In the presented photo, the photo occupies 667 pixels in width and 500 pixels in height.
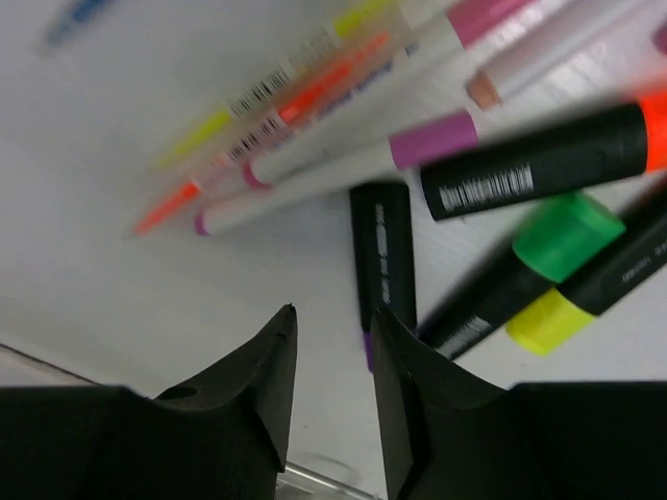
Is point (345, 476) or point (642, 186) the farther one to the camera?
point (345, 476)

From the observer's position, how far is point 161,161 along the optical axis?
169mm

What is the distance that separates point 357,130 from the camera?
15.1cm

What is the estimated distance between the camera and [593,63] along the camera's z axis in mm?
132

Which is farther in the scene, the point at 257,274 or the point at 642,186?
the point at 257,274

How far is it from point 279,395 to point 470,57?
12.2 centimetres

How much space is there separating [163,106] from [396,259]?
0.11 meters

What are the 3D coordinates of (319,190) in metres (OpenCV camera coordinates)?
(-0.009, -0.026, 0.162)

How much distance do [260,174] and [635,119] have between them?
0.13 metres

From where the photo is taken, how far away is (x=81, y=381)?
276 mm

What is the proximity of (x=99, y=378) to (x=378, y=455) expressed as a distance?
0.654ft

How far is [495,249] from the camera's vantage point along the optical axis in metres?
0.18

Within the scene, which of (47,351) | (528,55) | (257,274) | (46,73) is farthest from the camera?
(47,351)

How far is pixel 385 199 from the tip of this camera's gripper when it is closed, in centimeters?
4.9

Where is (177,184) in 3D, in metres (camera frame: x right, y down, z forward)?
(-0.070, -0.030, 0.175)

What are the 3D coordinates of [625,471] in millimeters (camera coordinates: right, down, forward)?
(21, 16, 30)

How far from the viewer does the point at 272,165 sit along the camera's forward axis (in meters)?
0.16

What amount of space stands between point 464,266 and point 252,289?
0.340 feet

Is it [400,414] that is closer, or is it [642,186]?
[400,414]

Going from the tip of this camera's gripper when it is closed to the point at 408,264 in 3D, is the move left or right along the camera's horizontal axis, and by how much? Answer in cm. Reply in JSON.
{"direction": "right", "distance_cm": 3.2}

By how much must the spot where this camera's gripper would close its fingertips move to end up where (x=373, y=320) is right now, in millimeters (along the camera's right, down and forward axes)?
(15, 4, 10)

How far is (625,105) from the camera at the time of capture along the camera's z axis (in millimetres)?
131

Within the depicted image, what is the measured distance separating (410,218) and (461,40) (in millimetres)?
67

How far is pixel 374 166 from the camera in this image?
0.15 meters

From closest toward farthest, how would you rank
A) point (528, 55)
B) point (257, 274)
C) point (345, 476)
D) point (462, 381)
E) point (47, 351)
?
point (462, 381) → point (528, 55) → point (257, 274) → point (47, 351) → point (345, 476)

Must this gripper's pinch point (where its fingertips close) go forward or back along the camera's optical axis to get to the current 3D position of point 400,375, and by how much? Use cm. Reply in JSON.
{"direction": "back", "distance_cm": 5.9}

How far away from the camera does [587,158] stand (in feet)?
0.45
